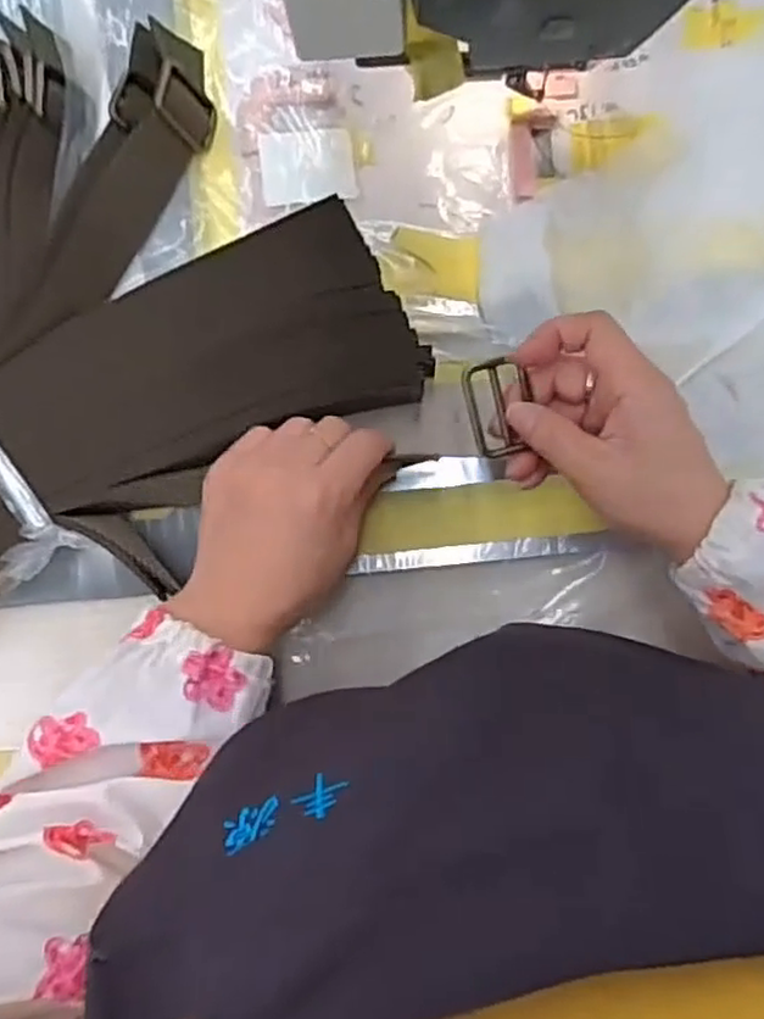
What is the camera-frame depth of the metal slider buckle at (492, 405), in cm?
35.3
